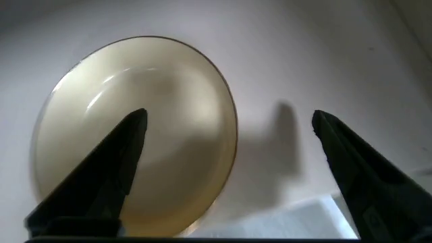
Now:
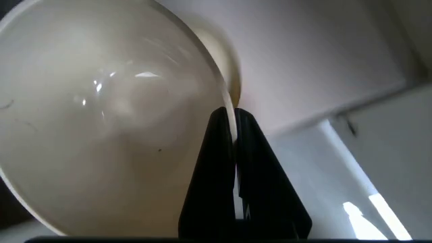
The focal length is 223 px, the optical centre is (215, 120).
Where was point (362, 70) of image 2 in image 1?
[414, 135]
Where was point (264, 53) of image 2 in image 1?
[273, 96]
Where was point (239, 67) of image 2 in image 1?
[237, 111]
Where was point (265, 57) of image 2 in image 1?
[274, 100]
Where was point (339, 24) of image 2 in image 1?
[376, 70]
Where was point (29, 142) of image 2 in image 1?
out of view
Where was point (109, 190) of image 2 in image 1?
out of view
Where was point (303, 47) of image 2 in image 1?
[327, 94]
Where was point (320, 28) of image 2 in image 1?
[350, 71]
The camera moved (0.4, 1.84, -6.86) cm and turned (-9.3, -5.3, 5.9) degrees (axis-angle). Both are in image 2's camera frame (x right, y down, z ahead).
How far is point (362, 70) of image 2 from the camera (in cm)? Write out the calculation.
Same point in image 1: (414, 135)
Lens distortion: small
Without the rotation = (414, 135) rotated by (9.3, 5.3, -5.9) degrees = (456, 75)
Shift in x = 456 - 362 = 94 px
Pixels from centre = 456 - 215 = 241 px
Depth = (focal length * move right - pixels from centre * move ahead) / shift = (223 * 0.4 - 241 * (-6.86)) / 94 = (89.2 - (-1653.26)) / 94 = 1742.46 / 94 = 18.5 cm
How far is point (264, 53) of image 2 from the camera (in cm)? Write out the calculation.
Same point in image 1: (273, 96)
Lens distortion: small
Without the rotation = (273, 96) rotated by (9.3, 5.3, -5.9) degrees = (293, 50)
Shift in x = 293 - 264 = 29 px
Pixels from centre = 293 - 215 = 78 px
Depth = (focal length * move right - pixels from centre * move ahead) / shift = (223 * 0.4 - 78 * (-6.86)) / 29 = (89.2 - (-535.08)) / 29 = 624.28 / 29 = 21.5 cm
